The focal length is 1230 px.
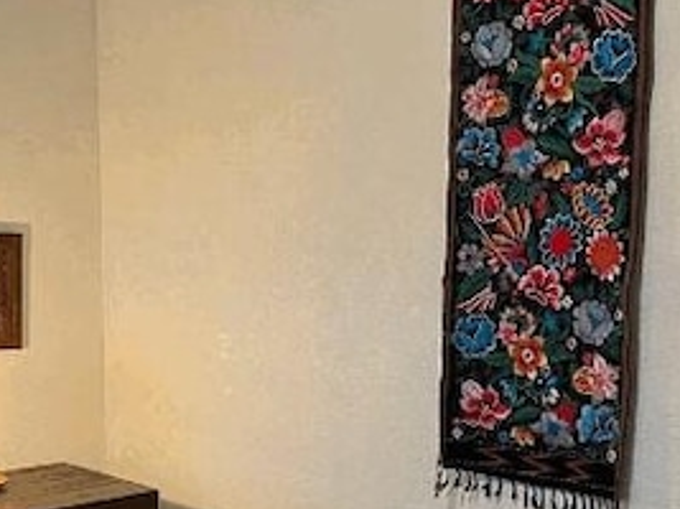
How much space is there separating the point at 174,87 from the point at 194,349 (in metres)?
0.64

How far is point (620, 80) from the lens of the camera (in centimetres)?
216

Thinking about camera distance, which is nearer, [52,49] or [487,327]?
[487,327]

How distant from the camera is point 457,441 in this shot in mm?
2432

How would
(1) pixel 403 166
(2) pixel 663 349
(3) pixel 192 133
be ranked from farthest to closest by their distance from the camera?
(3) pixel 192 133 > (1) pixel 403 166 > (2) pixel 663 349

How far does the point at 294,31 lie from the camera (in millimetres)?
2759

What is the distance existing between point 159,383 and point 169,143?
604 millimetres

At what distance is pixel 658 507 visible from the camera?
2.14 m

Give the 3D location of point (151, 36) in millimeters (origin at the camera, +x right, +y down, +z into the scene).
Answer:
(-458, -525, 3101)

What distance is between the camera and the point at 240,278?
291cm

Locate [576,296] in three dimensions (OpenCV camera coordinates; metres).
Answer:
(0.43, 0.08, 2.22)

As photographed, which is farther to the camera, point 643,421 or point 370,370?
point 370,370

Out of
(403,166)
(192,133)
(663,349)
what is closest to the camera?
(663,349)

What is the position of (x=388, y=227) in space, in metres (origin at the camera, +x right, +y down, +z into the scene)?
(0.10, -0.05, 2.57)

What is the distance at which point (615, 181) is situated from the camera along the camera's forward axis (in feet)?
7.10

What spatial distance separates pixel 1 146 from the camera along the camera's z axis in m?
3.06

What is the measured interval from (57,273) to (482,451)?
4.34 ft

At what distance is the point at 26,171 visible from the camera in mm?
3109

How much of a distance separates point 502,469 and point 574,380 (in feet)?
0.82

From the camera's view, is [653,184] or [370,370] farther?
[370,370]

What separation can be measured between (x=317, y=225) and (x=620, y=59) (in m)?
0.83

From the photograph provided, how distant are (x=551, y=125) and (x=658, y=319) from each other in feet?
1.32

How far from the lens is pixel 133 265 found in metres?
3.19
